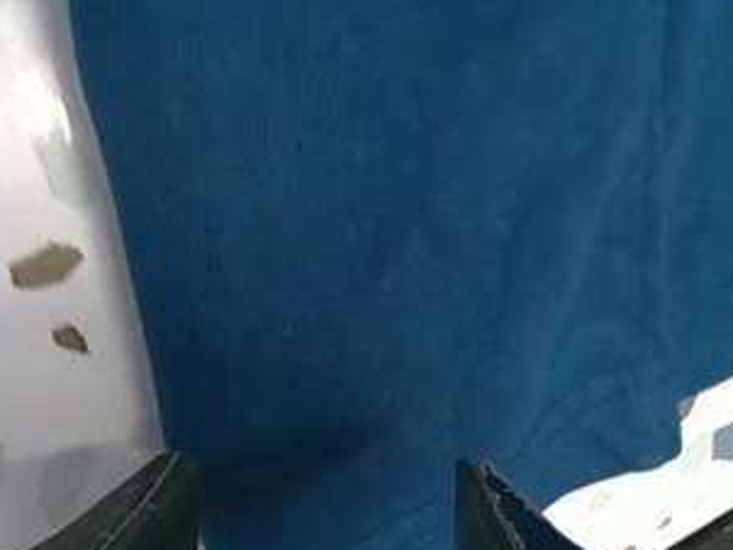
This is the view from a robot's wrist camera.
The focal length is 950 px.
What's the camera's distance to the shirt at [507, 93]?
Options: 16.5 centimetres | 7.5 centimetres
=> 16.5 centimetres
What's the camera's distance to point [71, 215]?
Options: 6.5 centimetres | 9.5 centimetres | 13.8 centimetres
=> 13.8 centimetres
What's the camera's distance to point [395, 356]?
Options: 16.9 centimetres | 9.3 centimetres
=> 16.9 centimetres
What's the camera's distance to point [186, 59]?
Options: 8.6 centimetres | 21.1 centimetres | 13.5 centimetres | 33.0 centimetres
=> 13.5 centimetres
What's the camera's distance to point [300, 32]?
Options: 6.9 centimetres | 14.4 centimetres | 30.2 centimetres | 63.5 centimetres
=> 14.4 centimetres
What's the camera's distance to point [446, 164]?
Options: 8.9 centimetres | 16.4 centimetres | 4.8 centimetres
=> 16.4 centimetres
